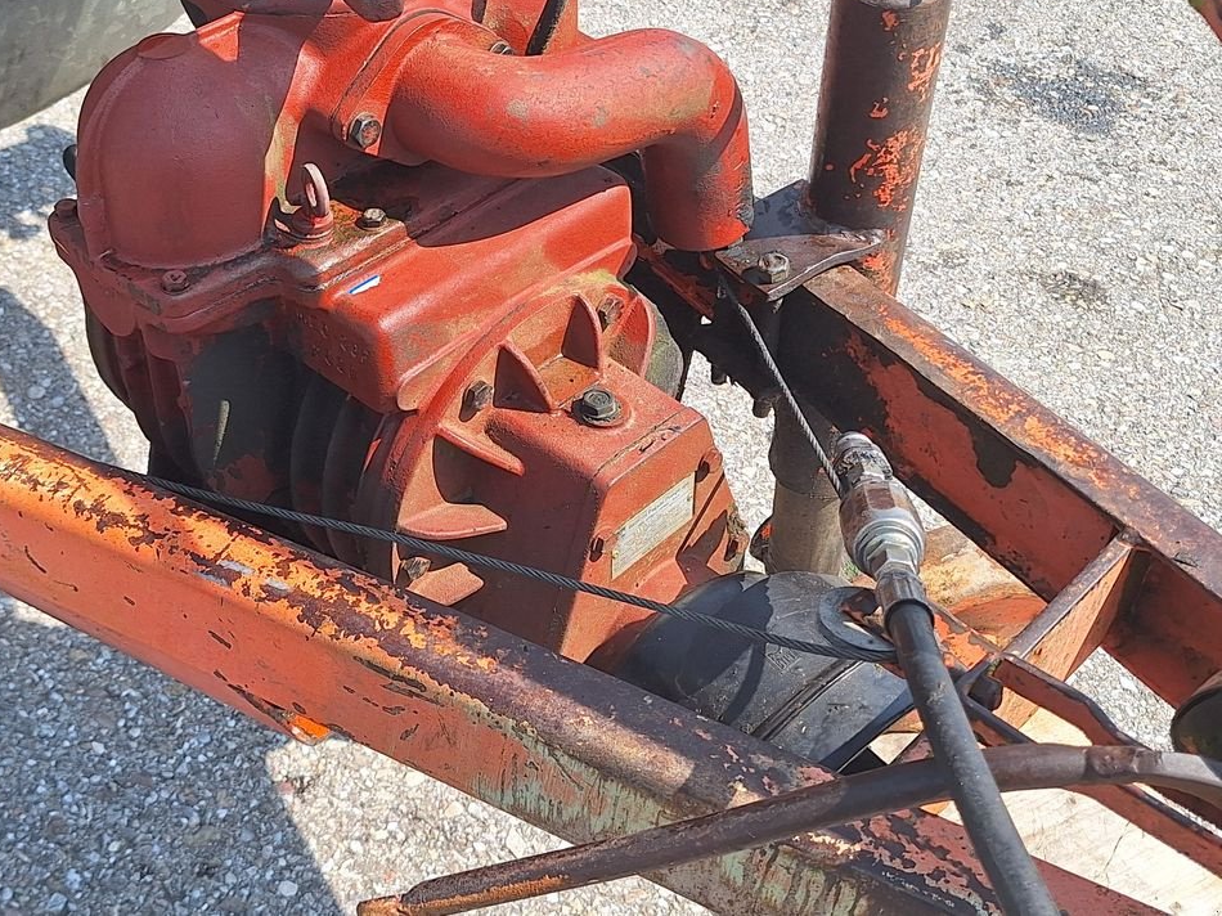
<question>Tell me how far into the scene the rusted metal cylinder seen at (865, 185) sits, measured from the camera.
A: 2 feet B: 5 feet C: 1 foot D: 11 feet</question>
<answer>B</answer>
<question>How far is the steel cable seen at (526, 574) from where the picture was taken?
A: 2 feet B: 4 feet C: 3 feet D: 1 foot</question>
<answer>B</answer>
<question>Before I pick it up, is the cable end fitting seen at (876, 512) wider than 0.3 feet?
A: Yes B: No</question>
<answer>B</answer>
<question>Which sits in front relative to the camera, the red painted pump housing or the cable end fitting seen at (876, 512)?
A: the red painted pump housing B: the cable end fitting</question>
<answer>B</answer>
